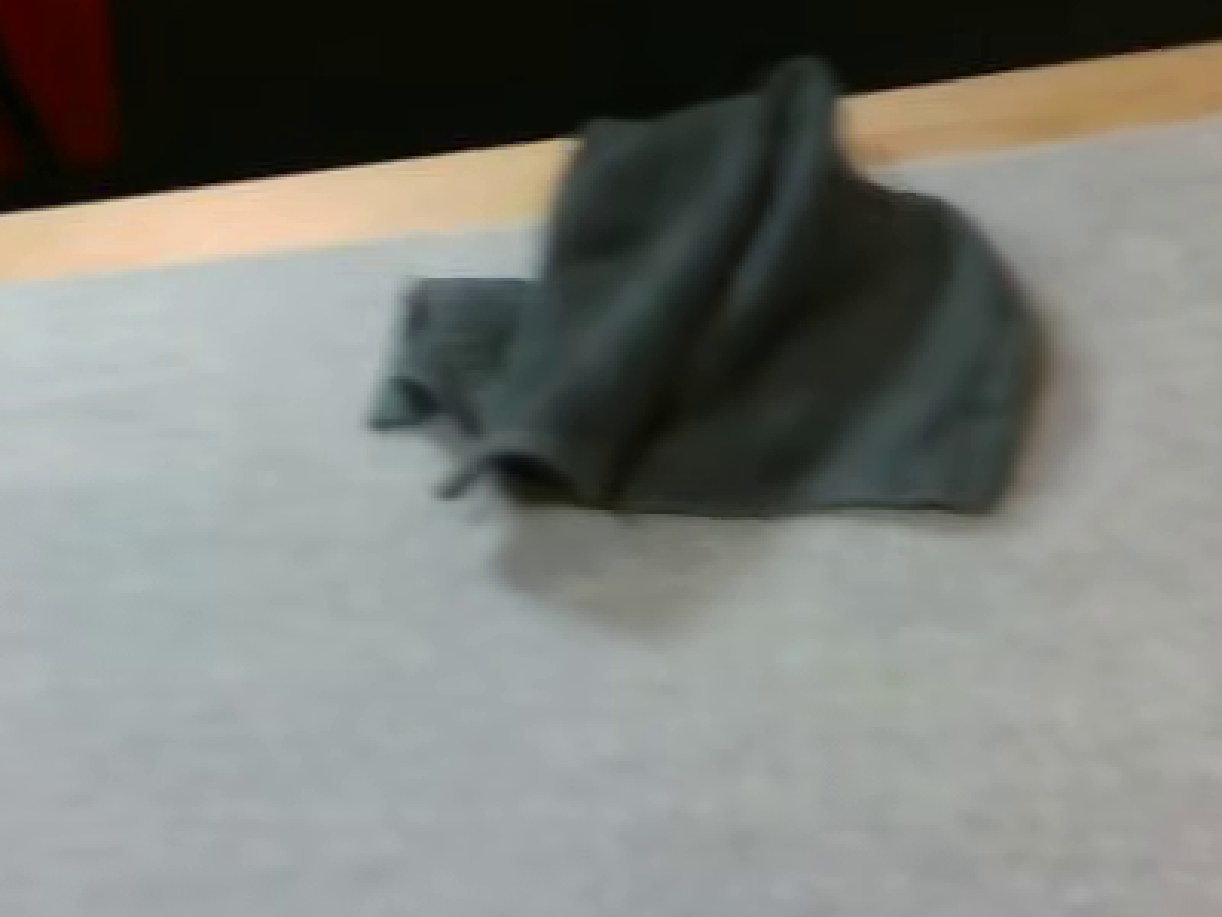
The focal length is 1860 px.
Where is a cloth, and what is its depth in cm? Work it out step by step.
Position in the image: (753, 331)
Edge pixels: (413, 288), (1012, 288)
Span in pixels = 1012 - 413 = 599 px
True span ≈ 21.4 cm
Distance from the camera = focal length × true span / span in pixels = 1860 × 21.4 / 599 = 66.5 cm
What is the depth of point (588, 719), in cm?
55.6
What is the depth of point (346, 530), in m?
0.644
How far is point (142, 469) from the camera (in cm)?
69.9
